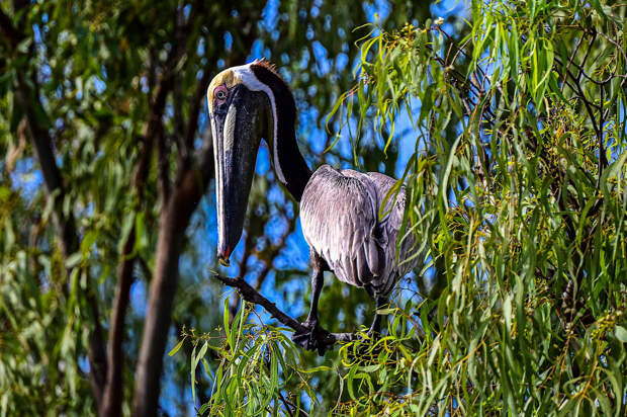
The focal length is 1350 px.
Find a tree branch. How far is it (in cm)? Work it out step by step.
Pixel: (281, 316)
Edge pixels: (213, 275), (349, 341)
Size in pixels = sqrt((349 - 213)**2 + (341 - 275)**2) = 151 px
Real size ~ 26.4 cm
Distance from the camera = focal length * real size / size in pixels = 1350 * 26.4 / 151 = 236.0 cm
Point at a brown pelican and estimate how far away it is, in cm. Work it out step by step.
Pixel: (317, 192)
Edge pixels: (211, 81), (389, 292)
Size in pixels = sqrt((389 - 211)**2 + (292 - 81)**2) = 276 px
Real size ~ 50.6 cm
Distance from the camera = focal length * real size / size in pixels = 1350 * 50.6 / 276 = 247.5 cm
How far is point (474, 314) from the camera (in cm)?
206.8
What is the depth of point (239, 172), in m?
2.49
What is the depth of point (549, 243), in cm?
210.7
